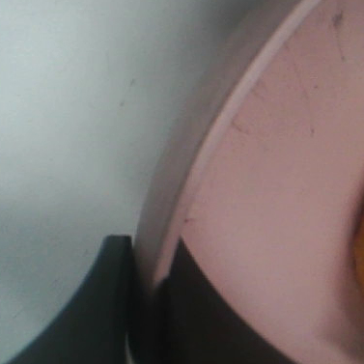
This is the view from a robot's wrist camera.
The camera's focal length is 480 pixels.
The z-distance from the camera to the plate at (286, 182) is 4.7 inches.
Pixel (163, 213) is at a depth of 3.6 inches.
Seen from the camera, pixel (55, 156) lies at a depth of 7.8 inches.
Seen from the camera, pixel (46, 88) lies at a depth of 7.3 inches.
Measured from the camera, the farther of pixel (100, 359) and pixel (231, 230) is pixel (231, 230).
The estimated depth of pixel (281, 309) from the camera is 5.1 inches.
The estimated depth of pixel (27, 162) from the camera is 7.6 inches.
